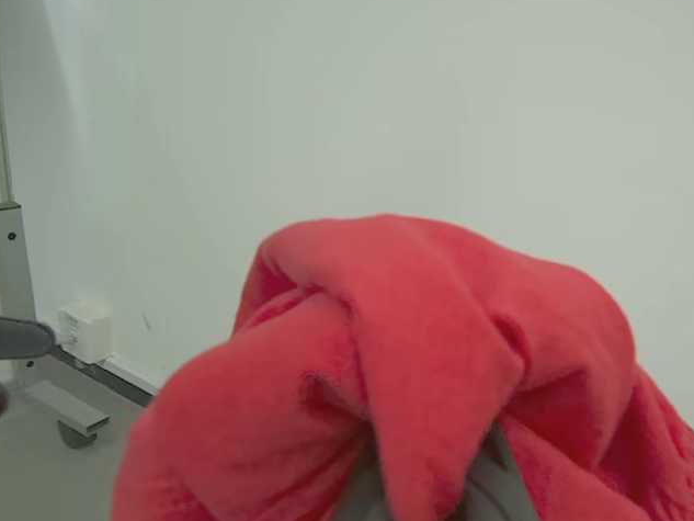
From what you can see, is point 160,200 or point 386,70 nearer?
point 386,70

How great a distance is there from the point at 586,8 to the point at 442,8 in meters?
0.153

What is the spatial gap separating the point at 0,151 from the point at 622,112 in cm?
85.1

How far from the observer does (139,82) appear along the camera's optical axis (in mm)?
899

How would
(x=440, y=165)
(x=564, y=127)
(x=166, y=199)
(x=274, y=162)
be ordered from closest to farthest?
(x=564, y=127) → (x=440, y=165) → (x=274, y=162) → (x=166, y=199)

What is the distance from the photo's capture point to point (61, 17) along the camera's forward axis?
97.1 cm

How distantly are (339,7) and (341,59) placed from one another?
2.18 inches

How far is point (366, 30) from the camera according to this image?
661 millimetres

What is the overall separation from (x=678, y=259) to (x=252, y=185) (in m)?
0.563

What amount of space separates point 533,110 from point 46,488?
0.886 m

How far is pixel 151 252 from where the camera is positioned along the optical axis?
96.5cm

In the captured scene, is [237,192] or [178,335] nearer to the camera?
[237,192]

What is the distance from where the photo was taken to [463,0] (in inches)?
23.12

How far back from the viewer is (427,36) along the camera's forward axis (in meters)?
0.618

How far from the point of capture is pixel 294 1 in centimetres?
71.1

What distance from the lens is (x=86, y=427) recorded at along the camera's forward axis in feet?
2.921

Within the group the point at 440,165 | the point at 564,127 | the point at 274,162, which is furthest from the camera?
the point at 274,162

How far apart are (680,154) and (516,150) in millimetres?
164

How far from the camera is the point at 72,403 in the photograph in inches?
37.14

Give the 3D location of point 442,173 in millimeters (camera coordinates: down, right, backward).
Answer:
(-100, 109, -632)

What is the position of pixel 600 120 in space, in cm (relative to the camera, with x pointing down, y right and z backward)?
(-14.2, 24.9, -52.2)

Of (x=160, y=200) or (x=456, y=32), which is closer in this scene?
(x=456, y=32)

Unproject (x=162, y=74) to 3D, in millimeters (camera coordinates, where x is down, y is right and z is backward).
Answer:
(-261, -258, -866)
